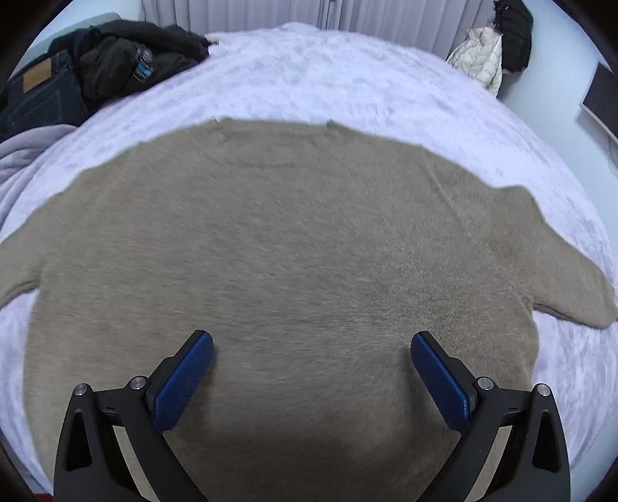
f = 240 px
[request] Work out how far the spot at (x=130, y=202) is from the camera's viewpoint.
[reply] That's 15.8 cm.
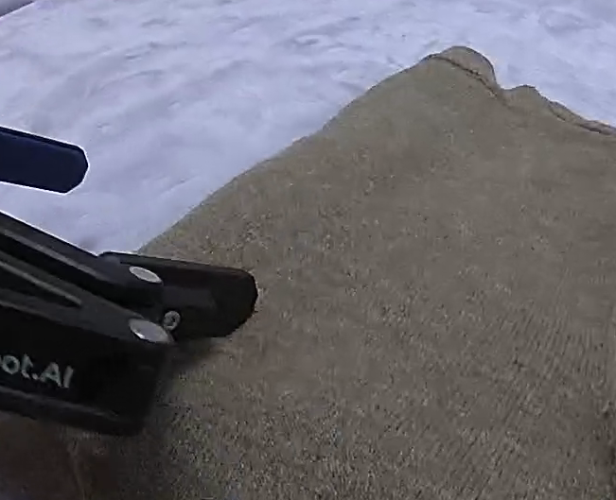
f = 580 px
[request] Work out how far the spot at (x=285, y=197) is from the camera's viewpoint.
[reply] That's 20.4 cm.
